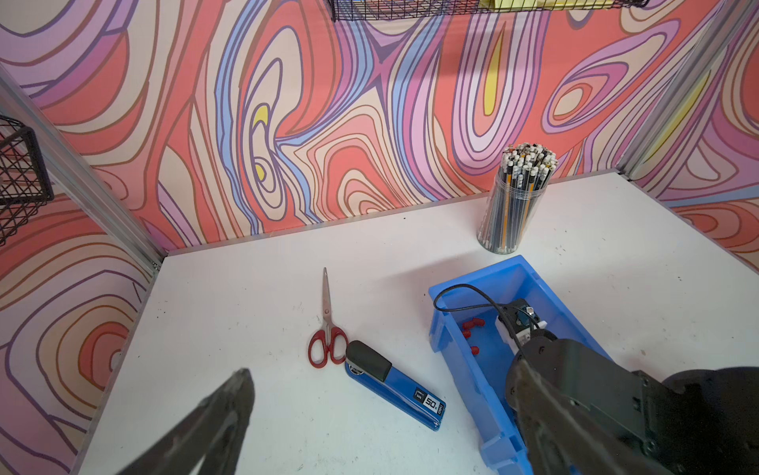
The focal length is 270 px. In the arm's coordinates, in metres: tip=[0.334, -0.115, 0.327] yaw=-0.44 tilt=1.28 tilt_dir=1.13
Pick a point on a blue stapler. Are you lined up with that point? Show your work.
Blue stapler: at (398, 391)
Where the gripper would land if lowered straight down: below the image
Offset right in the image ≈ 0.022 m
Offset up in the image ≈ 0.083 m
Image right, in the arm's axes = (cos(yaw), sin(yaw)) = (cos(-0.44), sin(-0.44)) = (0.905, -0.426)
Image up, in the arm's axes = (-sin(yaw), cos(yaw)) = (0.426, 0.905)
Move = offset right × image right + offset up × image up = 0.022 × (0.905, -0.426) + 0.083 × (0.426, 0.905) = (0.055, 0.066) m
Target = tip + move = (0.334, -0.115) + (0.055, 0.066) = (0.389, -0.049) m
Distance to move = √(0.055² + 0.066²) = 0.086 m
Lined up (within 0.02 m)? 0.086 ≥ 0.02, so no
